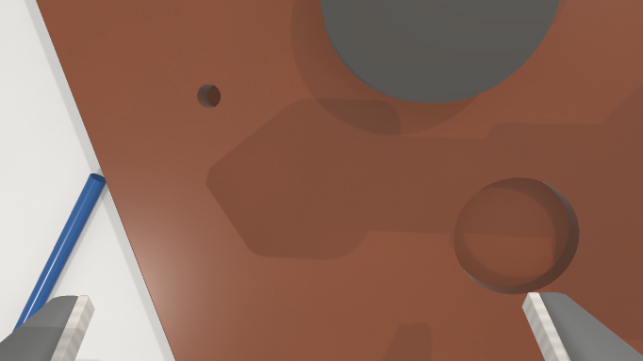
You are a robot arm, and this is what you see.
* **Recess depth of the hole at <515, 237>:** 0.5 cm
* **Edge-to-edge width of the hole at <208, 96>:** 0.6 cm
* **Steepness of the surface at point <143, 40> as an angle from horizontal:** 0°
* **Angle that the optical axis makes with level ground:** 80°
